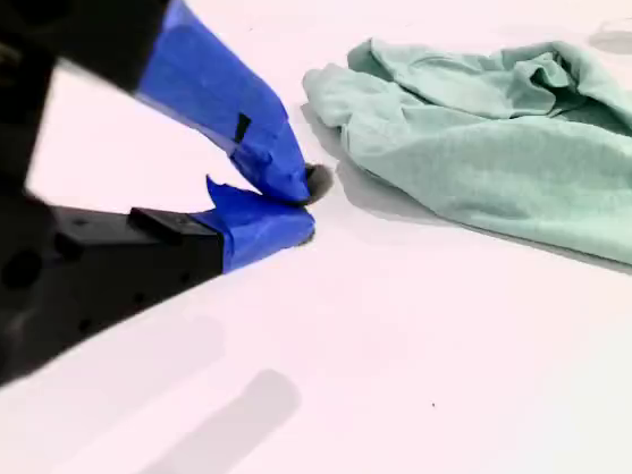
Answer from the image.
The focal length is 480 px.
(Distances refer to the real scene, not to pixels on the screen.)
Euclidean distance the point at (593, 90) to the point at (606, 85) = 6 millimetres
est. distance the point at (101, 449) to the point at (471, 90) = 220 millimetres
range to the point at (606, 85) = 193 millimetres
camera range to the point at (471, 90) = 240 millimetres
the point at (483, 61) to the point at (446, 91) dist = 36 millimetres
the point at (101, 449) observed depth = 136 millimetres
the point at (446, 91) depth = 241 millimetres
